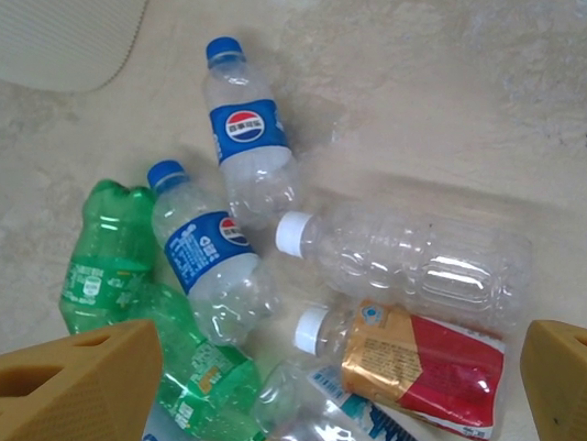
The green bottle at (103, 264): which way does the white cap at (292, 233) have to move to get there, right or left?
Left.
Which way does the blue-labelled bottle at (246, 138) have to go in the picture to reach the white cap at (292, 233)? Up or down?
Down.
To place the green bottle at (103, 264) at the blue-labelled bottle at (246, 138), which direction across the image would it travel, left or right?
Right.
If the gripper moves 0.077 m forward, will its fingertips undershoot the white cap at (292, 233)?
Yes.
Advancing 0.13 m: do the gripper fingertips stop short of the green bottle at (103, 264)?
Yes.
